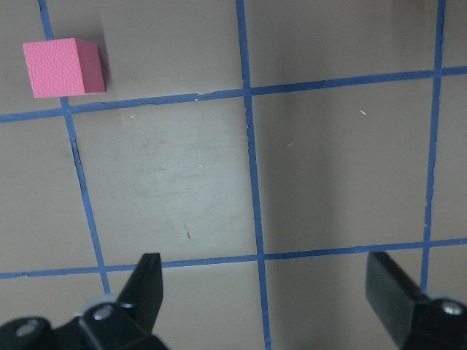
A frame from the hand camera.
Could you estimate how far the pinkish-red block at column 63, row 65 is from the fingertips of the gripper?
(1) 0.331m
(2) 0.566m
1
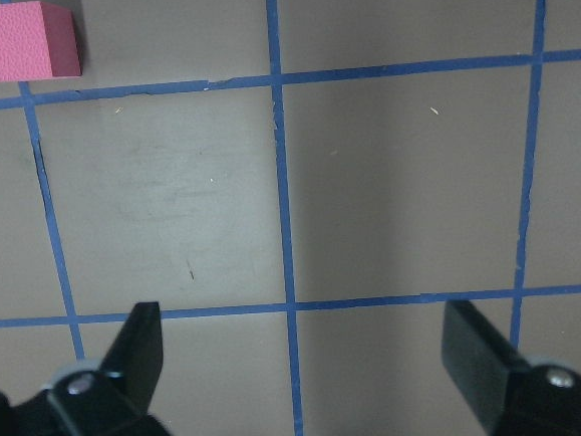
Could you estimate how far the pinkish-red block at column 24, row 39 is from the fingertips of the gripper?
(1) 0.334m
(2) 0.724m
1
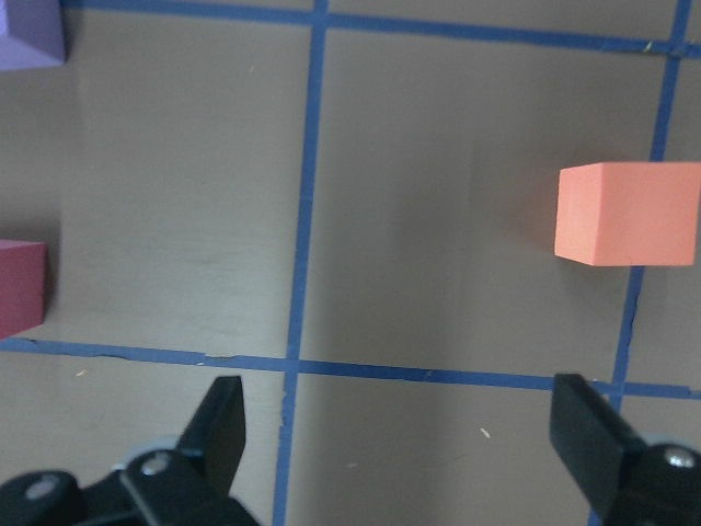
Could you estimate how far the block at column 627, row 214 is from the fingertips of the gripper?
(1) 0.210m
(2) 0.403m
1
